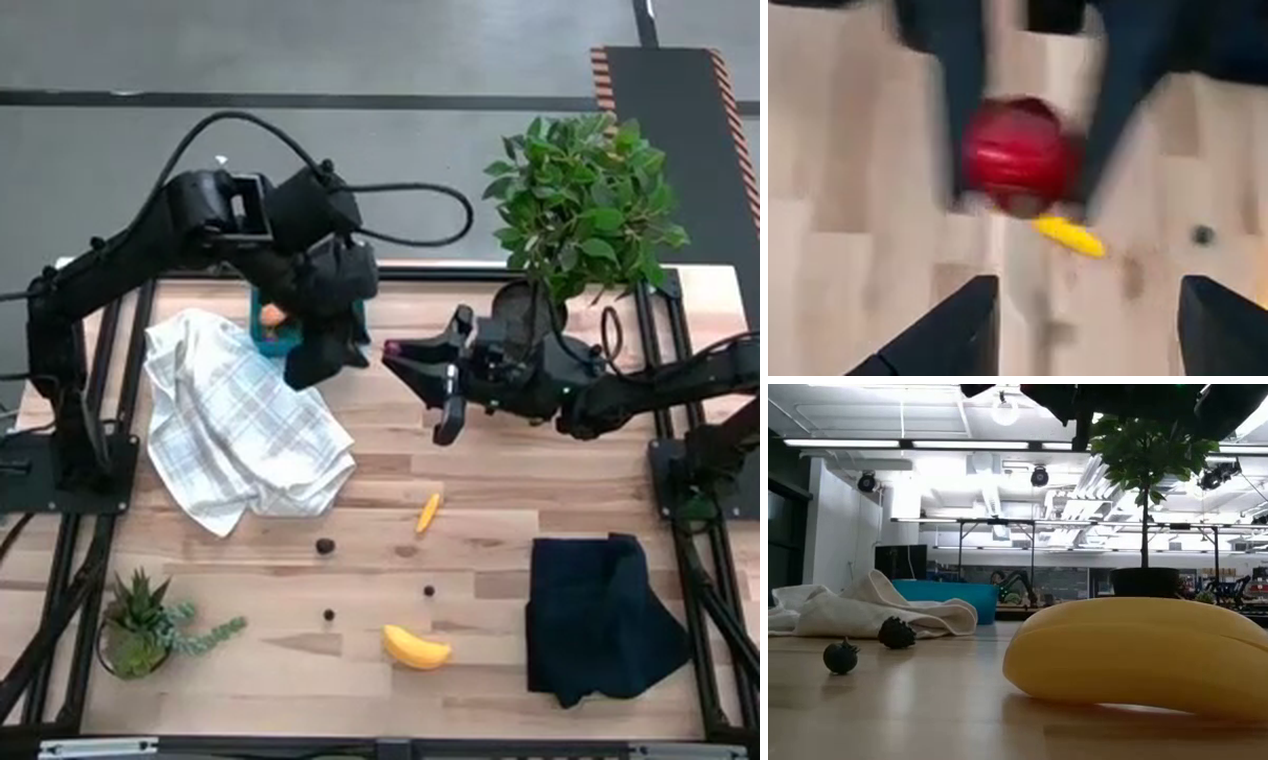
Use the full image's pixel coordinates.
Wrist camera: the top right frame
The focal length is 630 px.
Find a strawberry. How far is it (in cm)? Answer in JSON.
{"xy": [1015, 152], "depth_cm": 11.7}
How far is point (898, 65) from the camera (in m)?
0.47
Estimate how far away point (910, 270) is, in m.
0.44
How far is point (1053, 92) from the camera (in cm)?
50.3
